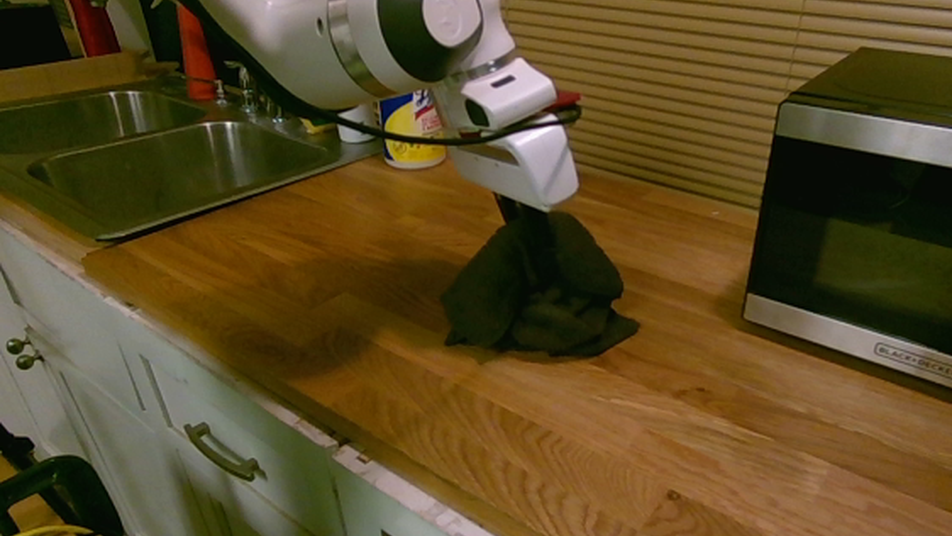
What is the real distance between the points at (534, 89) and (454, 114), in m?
0.077
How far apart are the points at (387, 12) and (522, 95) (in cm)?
12.7
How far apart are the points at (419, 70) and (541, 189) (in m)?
0.136
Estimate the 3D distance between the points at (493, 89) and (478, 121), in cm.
2.9
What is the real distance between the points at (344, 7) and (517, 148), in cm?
16.1
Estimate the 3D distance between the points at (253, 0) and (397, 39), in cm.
12.2
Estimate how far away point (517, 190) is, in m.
0.598
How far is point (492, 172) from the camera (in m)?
0.629
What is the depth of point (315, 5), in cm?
47.6
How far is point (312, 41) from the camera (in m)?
0.482
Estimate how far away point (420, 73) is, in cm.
48.0
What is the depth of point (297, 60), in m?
0.495
